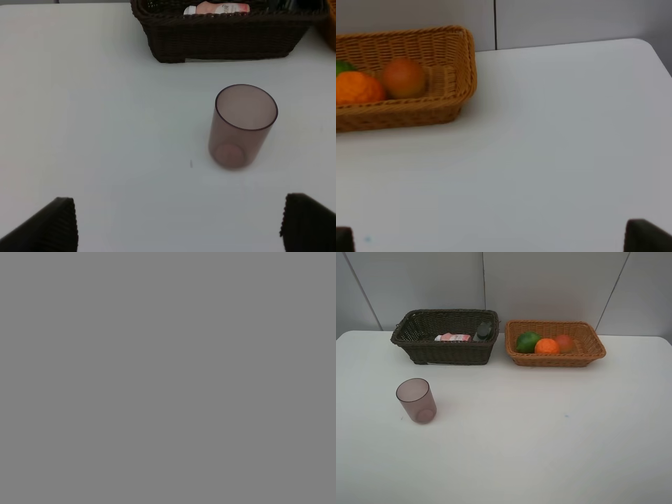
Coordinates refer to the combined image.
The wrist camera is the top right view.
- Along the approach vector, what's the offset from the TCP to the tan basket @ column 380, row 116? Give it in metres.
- That'd be 0.387m.
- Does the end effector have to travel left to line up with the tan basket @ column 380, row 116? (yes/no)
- Yes
